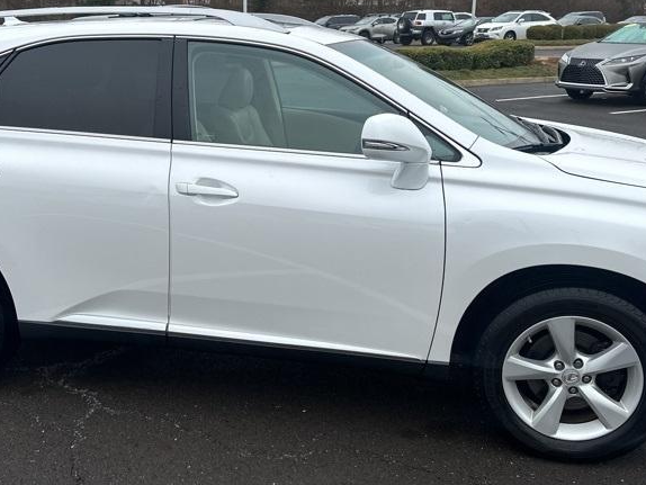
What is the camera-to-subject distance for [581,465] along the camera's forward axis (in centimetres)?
356

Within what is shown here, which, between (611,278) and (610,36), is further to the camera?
(610,36)

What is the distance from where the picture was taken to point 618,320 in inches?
130

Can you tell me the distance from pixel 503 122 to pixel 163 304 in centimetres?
188

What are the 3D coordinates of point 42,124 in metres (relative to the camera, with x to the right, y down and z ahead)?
(-1.28, -0.54, 3.74)

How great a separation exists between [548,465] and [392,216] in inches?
48.9

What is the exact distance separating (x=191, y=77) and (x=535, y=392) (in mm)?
2008

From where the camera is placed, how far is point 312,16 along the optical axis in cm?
5328

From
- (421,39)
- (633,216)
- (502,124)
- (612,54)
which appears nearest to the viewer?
(633,216)

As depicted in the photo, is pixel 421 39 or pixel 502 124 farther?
pixel 421 39

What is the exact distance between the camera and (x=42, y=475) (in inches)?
131

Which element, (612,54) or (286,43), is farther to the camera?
(612,54)

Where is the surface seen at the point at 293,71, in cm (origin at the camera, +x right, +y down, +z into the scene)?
(-13, -76, 369)

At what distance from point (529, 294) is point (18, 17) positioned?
9.55 ft

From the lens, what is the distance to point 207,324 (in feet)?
12.0

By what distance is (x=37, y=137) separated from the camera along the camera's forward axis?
3702 mm

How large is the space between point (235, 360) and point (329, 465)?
119 cm

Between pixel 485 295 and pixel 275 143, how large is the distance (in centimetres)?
109

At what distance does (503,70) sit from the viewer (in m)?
23.2

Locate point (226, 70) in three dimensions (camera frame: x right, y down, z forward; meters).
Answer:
(-0.43, -0.77, 3.72)

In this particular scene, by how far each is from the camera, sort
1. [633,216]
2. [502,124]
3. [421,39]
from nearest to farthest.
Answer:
1. [633,216]
2. [502,124]
3. [421,39]

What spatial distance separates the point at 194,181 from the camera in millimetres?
3490

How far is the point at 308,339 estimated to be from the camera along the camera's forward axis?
3552 mm
